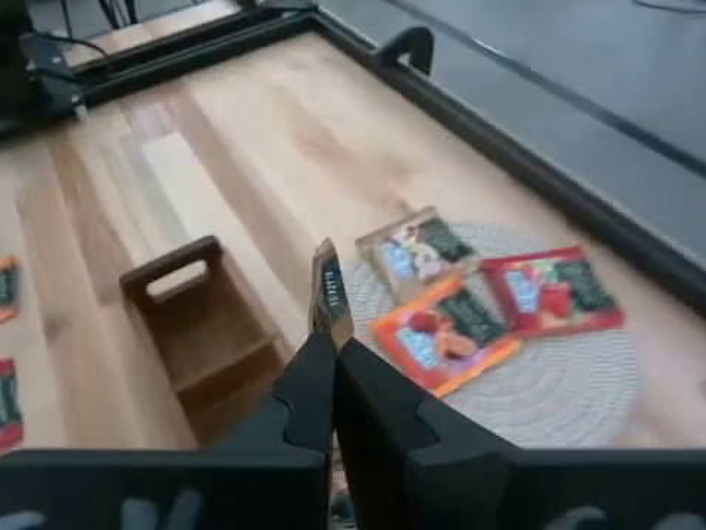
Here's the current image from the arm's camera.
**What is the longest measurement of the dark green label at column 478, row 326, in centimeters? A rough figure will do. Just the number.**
4

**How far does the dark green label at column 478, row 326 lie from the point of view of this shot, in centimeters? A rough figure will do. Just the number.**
32

